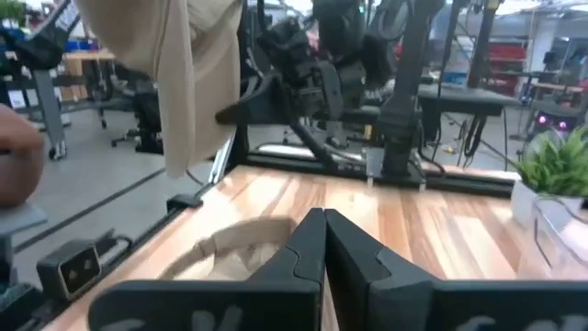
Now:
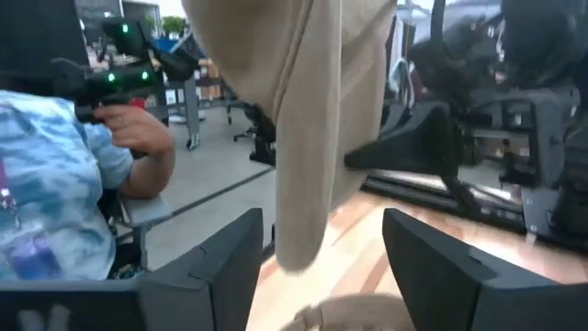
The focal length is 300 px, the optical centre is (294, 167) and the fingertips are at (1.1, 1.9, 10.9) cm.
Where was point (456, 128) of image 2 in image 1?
[288, 90]
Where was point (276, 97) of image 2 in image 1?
[154, 62]
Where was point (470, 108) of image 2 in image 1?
[298, 77]
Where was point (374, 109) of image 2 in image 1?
[236, 79]
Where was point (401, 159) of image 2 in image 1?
[256, 114]
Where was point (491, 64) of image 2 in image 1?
[307, 48]
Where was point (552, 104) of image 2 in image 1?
[331, 69]
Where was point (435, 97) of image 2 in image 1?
[276, 71]
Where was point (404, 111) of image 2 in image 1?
[258, 81]
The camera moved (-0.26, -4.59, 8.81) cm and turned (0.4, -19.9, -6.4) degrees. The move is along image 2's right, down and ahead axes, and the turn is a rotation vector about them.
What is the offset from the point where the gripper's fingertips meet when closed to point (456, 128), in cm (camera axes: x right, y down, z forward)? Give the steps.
Same point in image 1: (288, 90)
Lens distortion: small
Without the rotation = (288, 90) rotated by (-0.4, 19.9, 6.4) degrees = (405, 94)
Disparity in x = 405 - 456 = -51 px
Pixels from centre = 405 - 294 = 111 px
Depth = (focal length * move right - pixels from centre * move ahead) / disparity = (300 * (-0.26) - 111 * 8.81) / (-51) = (-78 - 977.91) / (-51) = -1055.91 / (-51) = 20.7 cm
Right of the camera = (x - centre x) * depth / focal length = (456 - 294) * 20.7 / 300 = 11.2 cm
Down from the camera = (y - centre y) * depth / focal length = (128 - 167) * 20.7 / 300 = -2.7 cm
Offset = (right, down, depth) - fingertips = (11.2, -2.7, 20.7) - (1.1, 1.9, 10.9) = (10.1, -4.6, 9.8) cm
Between the fingers? no
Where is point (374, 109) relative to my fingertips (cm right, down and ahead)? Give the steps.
Same point in image 1: (236, 79)
Lens distortion: small
Without the rotation = (236, 79) rotated by (-0.4, 19.9, 6.4) degrees = (351, 81)
Disparity in y = 81 - 109 = -28 px
Pixels from centre = 81 - 167 = -86 px
Depth = (focal length * move down - pixels from centre * move ahead) / disparity = (300 * (-4.59) - (-86) * 8.81) / (-28) = (-1377 - (-757.66)) / (-28) = -619.34 / (-28) = 22.1 cm
Right of the camera = (x - centre x) * depth / focal length = (374 - 294) * 22.1 / 300 = 5.9 cm
Down from the camera = (y - centre y) * depth / focal length = (109 - 167) * 22.1 / 300 = -4.3 cm
Offset = (right, down, depth) - fingertips = (5.9, -4.3, 22.1) - (1.1, 1.9, 10.9) = (4.8, -6.2, 11.2) cm
Between the fingers? no
